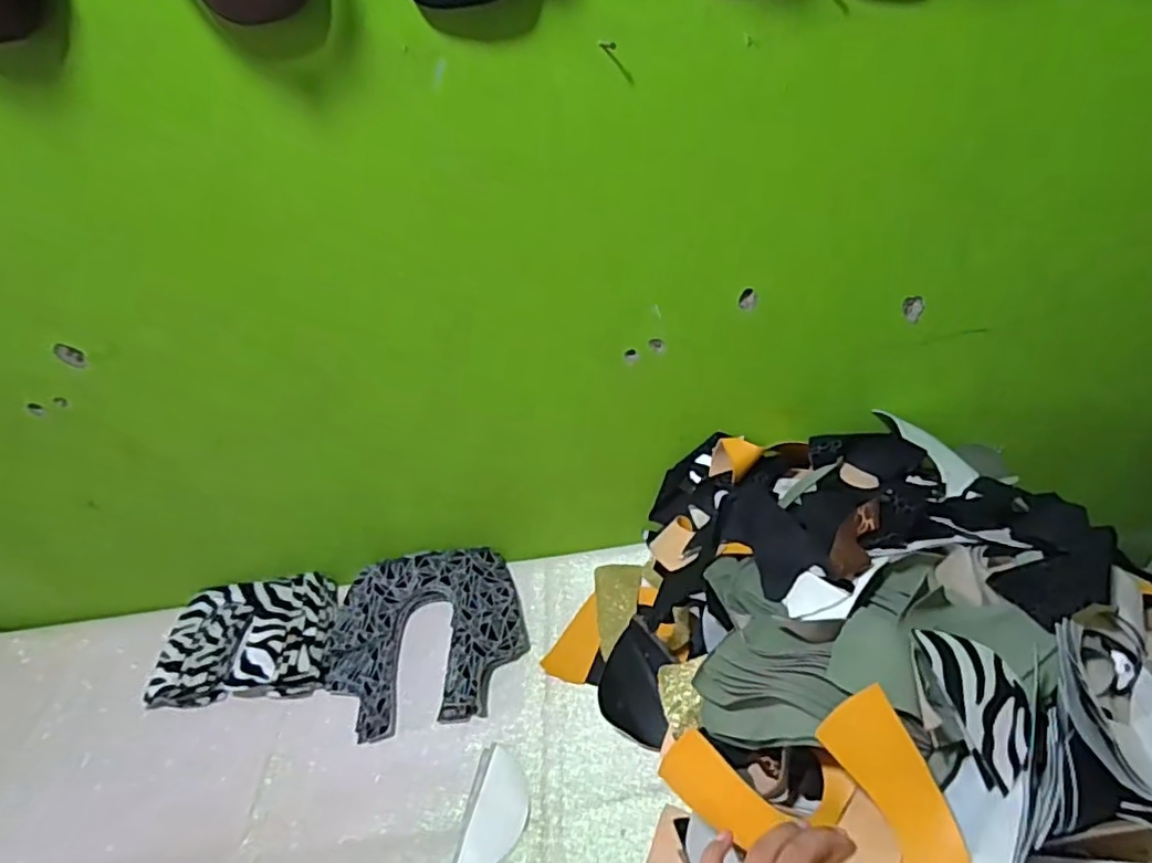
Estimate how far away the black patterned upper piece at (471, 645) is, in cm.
70.9
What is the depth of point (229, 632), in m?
0.709
